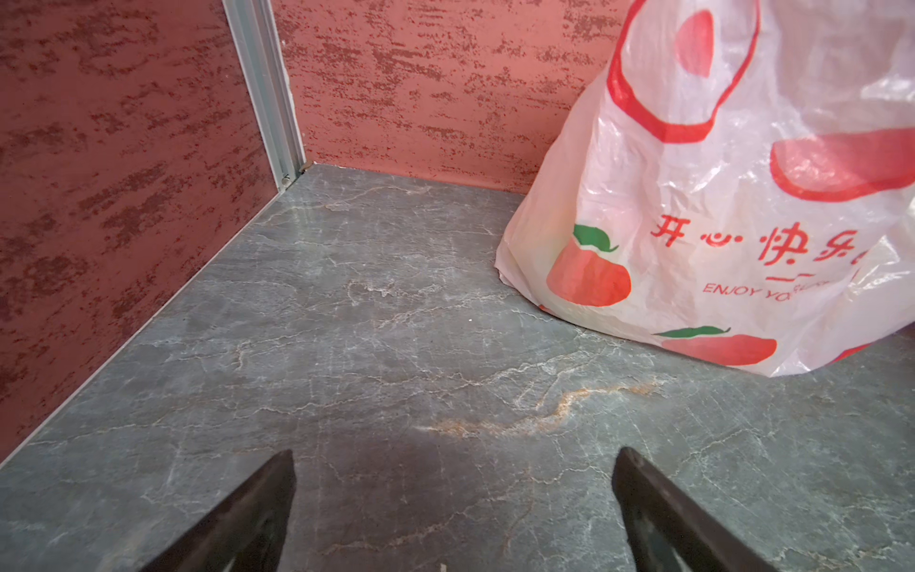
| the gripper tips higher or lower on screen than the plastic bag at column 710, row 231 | lower |
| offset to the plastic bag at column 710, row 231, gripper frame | 11.6cm to the right; 4.2cm up; 7.7cm forward |
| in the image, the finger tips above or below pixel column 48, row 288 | below |
